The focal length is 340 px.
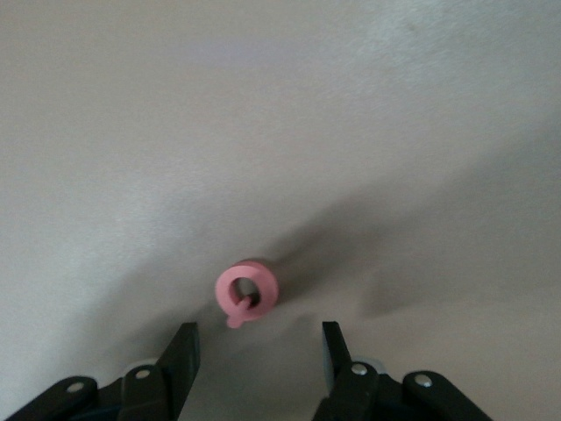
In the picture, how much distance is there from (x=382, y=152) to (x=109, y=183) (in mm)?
149

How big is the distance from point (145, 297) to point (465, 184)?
0.607 feet

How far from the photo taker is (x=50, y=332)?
0.219 metres

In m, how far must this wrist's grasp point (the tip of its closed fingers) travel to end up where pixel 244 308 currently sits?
0.022

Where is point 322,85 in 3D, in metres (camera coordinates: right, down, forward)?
(0.019, -0.060, 0.161)

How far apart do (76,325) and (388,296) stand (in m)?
0.193

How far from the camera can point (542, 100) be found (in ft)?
0.484

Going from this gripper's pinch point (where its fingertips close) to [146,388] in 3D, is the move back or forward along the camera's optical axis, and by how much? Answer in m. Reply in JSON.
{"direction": "back", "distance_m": 0.060}

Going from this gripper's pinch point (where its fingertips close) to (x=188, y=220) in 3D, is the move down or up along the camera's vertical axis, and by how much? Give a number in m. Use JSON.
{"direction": "up", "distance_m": 0.055}

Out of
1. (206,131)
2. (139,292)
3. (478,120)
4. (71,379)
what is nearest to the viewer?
(71,379)

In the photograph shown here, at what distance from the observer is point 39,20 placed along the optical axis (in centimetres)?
17.8

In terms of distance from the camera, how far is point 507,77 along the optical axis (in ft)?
0.486

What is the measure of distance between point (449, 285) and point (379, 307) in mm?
36

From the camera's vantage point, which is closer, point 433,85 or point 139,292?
point 433,85

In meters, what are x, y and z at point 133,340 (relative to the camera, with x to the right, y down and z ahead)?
(-0.093, 0.080, 0.210)

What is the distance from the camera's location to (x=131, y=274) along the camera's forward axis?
20.0 cm

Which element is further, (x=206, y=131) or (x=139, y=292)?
(x=139, y=292)

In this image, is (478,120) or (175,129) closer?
(478,120)

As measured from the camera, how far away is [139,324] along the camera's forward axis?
0.678 feet

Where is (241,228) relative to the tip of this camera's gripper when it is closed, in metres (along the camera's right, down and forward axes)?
(-0.011, -0.051, 0.019)

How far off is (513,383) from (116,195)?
23.7 centimetres

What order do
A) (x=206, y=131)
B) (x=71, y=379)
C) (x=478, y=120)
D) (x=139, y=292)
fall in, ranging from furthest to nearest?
(x=139, y=292) > (x=206, y=131) > (x=478, y=120) > (x=71, y=379)

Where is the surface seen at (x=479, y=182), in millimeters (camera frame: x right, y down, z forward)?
(93, -14, 159)

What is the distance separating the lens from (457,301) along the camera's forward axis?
172 mm

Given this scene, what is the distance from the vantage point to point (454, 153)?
158 millimetres

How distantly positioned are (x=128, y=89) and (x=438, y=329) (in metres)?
0.206

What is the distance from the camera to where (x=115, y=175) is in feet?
0.620
